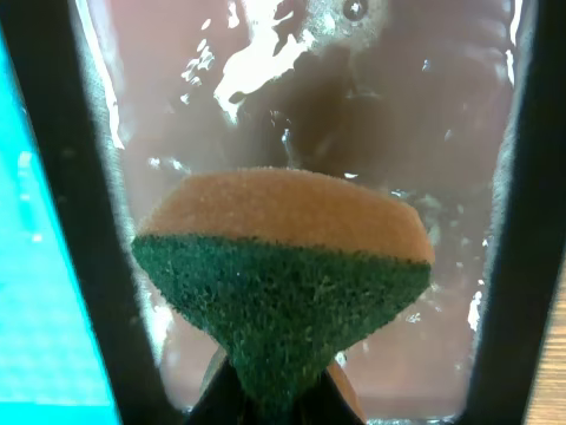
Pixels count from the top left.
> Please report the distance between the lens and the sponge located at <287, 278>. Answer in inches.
The sponge located at <287, 278> sits about 2.5 inches away.
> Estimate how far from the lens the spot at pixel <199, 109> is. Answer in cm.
Looks like 16.1 centimetres.
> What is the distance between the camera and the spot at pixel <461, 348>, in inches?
Estimated at 7.9 inches.
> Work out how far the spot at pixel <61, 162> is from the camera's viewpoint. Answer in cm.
Close to 14.7 centimetres.
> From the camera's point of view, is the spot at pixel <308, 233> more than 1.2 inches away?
Yes.
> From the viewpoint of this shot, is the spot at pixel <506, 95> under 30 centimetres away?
Yes.
